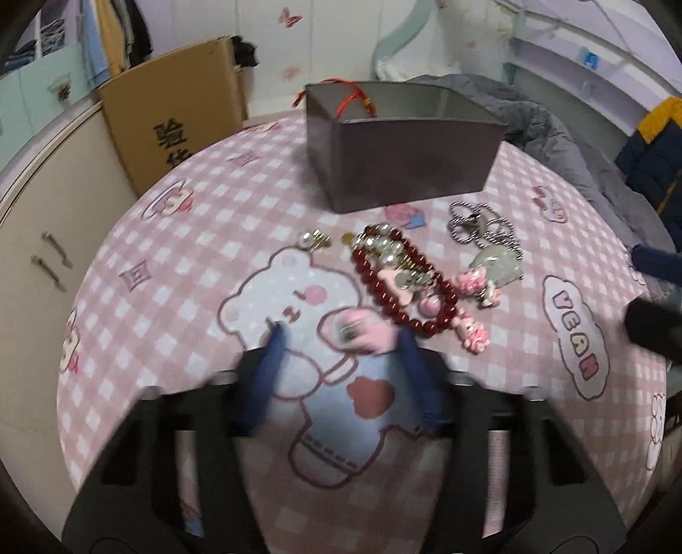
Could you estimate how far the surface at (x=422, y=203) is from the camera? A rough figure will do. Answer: 0.19 metres
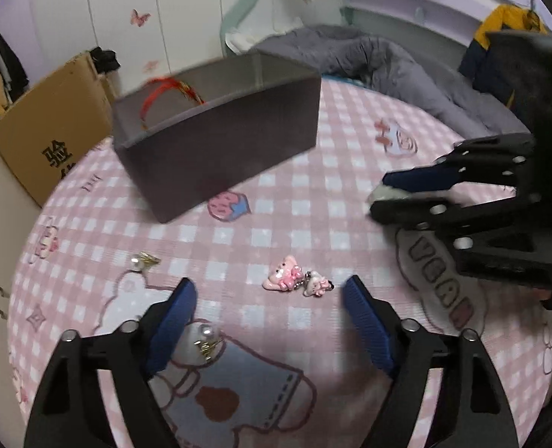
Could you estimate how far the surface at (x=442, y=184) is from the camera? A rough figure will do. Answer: 0.13 metres
